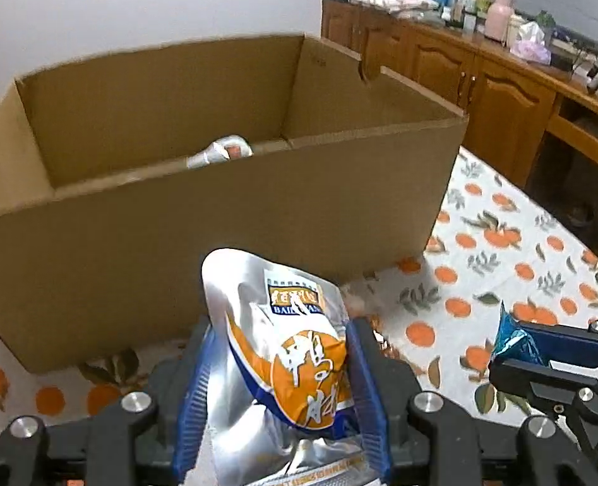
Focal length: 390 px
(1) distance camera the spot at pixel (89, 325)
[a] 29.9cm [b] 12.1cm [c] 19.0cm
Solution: c
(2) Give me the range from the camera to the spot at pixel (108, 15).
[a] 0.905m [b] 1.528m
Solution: b
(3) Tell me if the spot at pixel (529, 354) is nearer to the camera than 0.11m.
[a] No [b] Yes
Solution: a
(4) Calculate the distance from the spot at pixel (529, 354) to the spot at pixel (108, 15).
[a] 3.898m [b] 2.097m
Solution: b
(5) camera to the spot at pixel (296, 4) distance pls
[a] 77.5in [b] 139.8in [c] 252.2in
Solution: a
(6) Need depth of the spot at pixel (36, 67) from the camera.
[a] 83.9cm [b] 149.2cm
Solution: b
